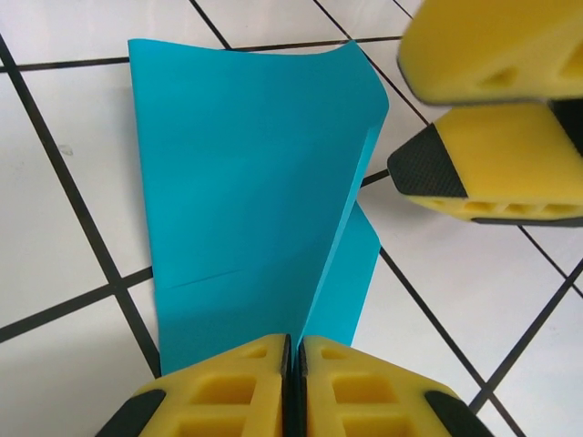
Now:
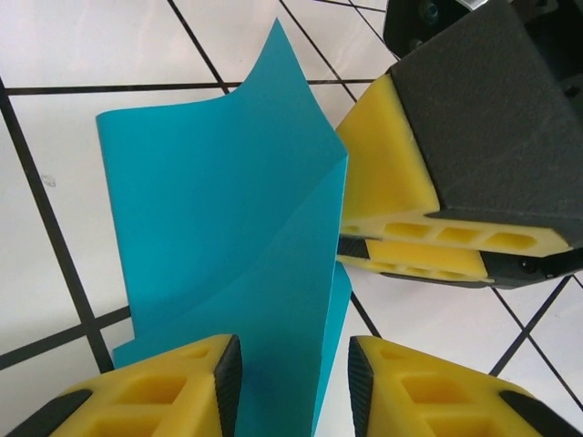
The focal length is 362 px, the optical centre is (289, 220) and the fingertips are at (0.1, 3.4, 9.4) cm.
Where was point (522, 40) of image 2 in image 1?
out of view
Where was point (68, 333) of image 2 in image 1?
[96, 293]
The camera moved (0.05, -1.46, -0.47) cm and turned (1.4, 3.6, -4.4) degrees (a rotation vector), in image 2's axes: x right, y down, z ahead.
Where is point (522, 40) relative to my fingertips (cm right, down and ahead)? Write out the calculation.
Same point in image 1: out of view, so can't triangulate
Depth: about 7.7 cm
Right of the camera = (x - centre x) * depth / focal length = (522 - 289) * 7.7 / 362 = 5.0 cm
Down from the camera = (y - centre y) * depth / focal length = (40 - 220) * 7.7 / 362 = -3.8 cm
From the fingertips = (right, down, depth) - fingertips = (5.0, -3.8, 7.7) - (0.1, 3.4, 9.4) = (4.9, -7.2, -1.7) cm
Between the fingers? no
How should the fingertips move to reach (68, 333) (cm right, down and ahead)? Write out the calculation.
Same point in image 1: (96, 293)
Lens distortion: small
Without the rotation = (96, 293) rotated by (-1.4, -3.6, 4.4) degrees = (59, 289)
Parallax in y = 289 - 333 = -44 px
Pixels from centre = 289 - 220 = 69 px
Depth = (focal length * move down - pixels from centre * move ahead) / parallax = (362 * (-1.46) - 69 * (-0.47)) / (-44) = (-528.52 - (-32.43)) / (-44) = -496.09 / (-44) = 11.3 cm
Right of the camera = (x - centre x) * depth / focal length = (68 - 289) * 11.3 / 362 = -6.9 cm
Down from the camera = (y - centre y) * depth / focal length = (333 - 220) * 11.3 / 362 = 3.5 cm
From the fingertips = (right, down, depth) - fingertips = (-6.9, 3.5, 11.3) - (0.1, 3.4, 9.4) = (-7.0, 0.1, 1.9) cm
Between the fingers? no
